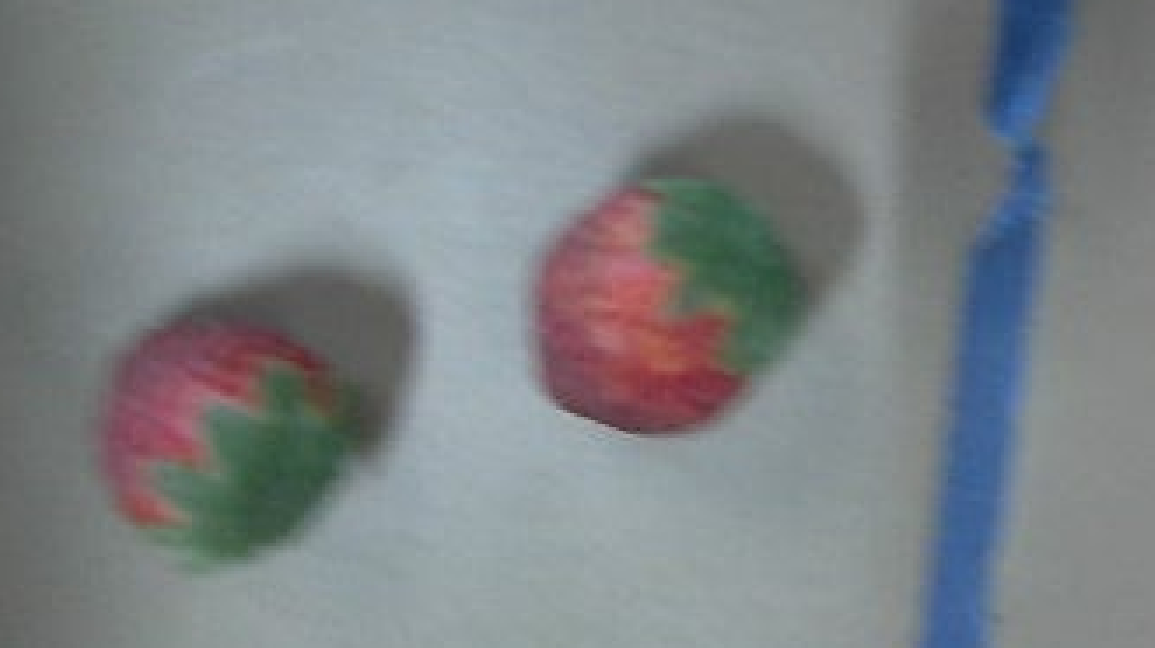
* **the strawberry at (663, 288) camera depth (cm):** 19.0
* **width of the strawberry at (663, 288) (cm):** 3.3
